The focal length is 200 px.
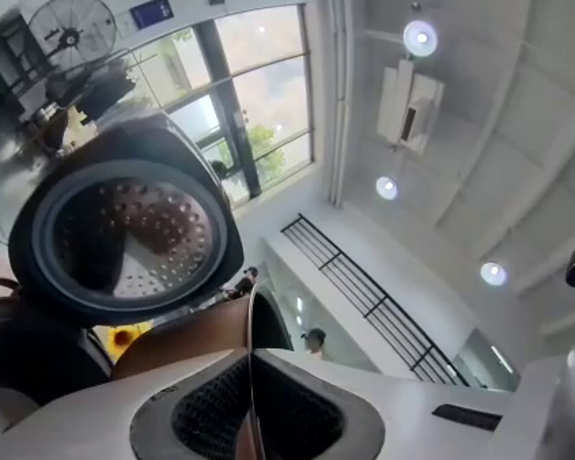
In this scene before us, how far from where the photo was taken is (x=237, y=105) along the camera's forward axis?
310.4 cm

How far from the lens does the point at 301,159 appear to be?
16.585 feet

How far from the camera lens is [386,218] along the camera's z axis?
5584mm

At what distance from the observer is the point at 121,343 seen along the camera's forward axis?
1.106ft

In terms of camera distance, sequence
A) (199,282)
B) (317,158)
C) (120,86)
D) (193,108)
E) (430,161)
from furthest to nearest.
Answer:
(317,158) → (430,161) → (193,108) → (120,86) → (199,282)

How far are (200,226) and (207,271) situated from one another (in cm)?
8.0

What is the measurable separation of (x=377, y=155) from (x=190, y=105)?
4197 millimetres

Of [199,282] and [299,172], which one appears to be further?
[299,172]

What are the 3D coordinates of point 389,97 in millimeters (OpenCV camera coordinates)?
(1887, -2366, 3327)

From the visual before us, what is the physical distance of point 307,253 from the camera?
5191 millimetres

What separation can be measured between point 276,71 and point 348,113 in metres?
1.603

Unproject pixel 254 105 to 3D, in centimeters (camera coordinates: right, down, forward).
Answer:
(-50.0, -218.7, 332.3)

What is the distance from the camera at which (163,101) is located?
2314 millimetres

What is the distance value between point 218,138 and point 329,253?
3.622 metres

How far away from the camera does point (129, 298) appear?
22.2 cm

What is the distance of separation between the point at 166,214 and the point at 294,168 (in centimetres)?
514.0

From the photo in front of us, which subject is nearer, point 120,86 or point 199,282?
point 199,282

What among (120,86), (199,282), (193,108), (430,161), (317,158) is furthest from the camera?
(317,158)

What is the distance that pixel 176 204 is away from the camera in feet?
0.631

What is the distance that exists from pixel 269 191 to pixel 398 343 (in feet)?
14.339

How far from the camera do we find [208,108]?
9.290 ft

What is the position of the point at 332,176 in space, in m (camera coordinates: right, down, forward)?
(1.152, -1.364, 5.270)

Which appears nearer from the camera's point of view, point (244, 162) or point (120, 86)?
point (120, 86)
